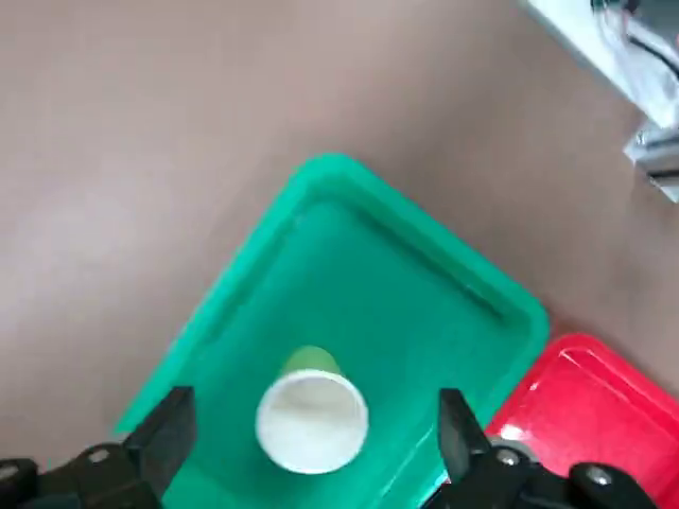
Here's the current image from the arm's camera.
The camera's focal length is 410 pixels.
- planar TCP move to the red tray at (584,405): 24 cm to the right; 12 cm down.
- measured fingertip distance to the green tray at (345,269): 21 cm.
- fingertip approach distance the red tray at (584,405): 23 cm.
